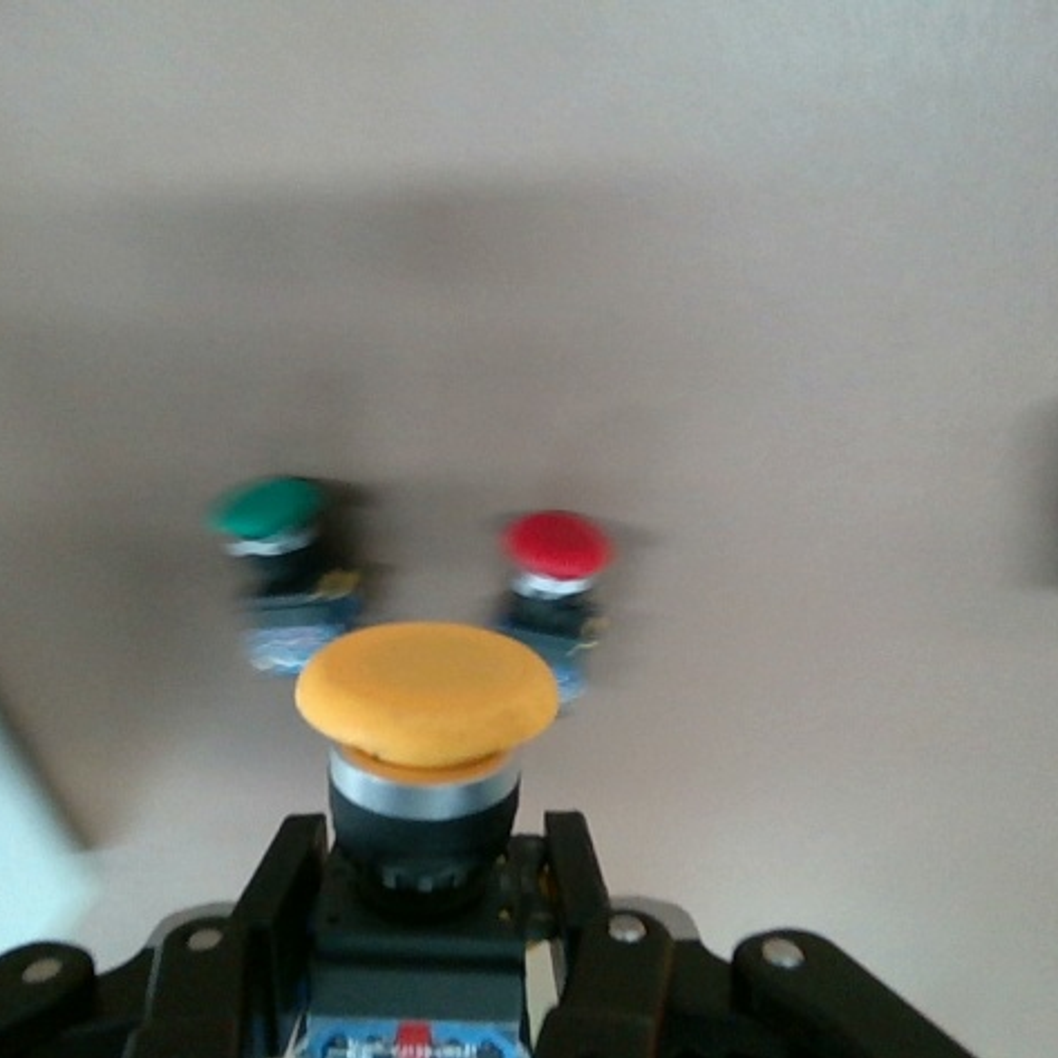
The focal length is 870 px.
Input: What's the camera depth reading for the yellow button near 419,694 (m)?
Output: 0.123
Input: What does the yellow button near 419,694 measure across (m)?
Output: 0.038
